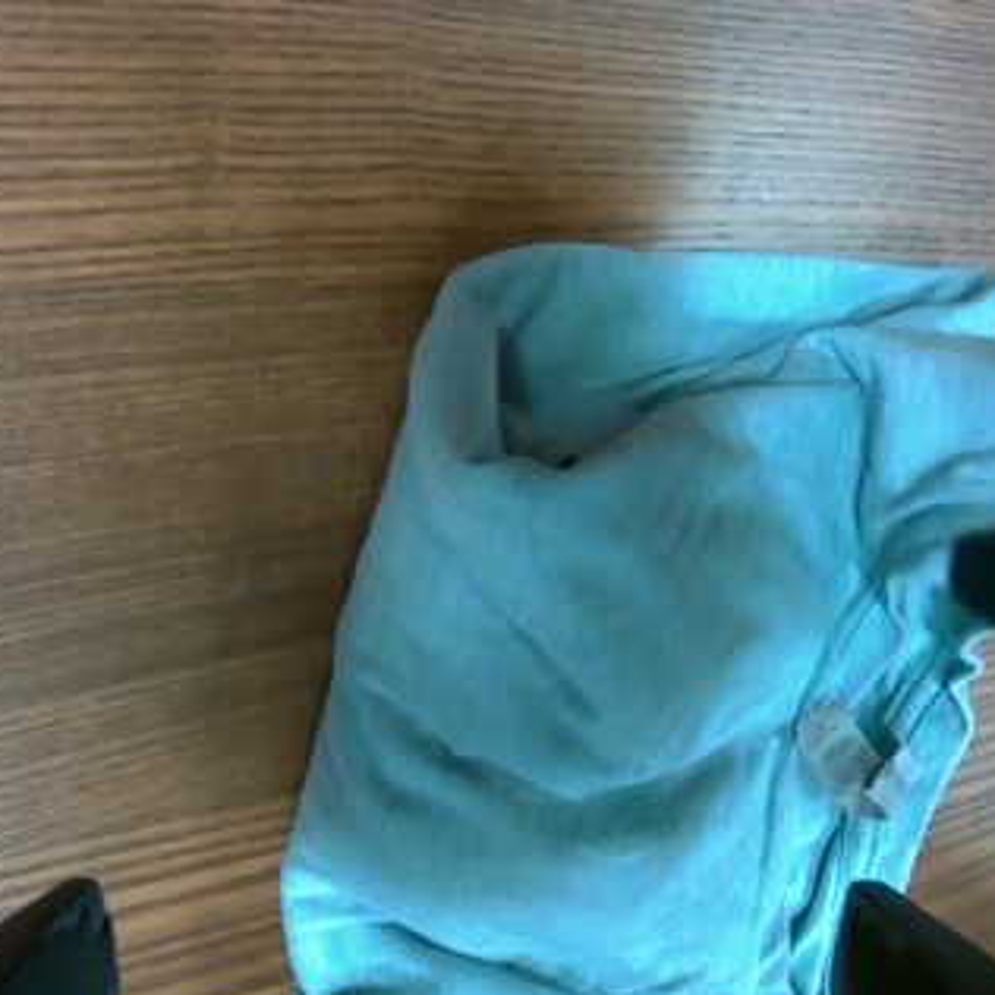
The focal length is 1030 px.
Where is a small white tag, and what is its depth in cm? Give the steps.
Pixel: (870, 782)
Edge pixels: (796, 726), (904, 797)
Apparent size = sqrt((904 - 796)**2 + (797 - 726)**2) = 129 px
Real size ~ 3.4 cm
Distance = focal length * real size / apparent size = 1030 * 3.4 / 129 = 27.1 cm
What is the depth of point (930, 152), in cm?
27.7
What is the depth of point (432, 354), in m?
0.21
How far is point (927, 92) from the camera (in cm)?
27.1
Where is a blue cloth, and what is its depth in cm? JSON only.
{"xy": [716, 436], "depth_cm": 23.4}
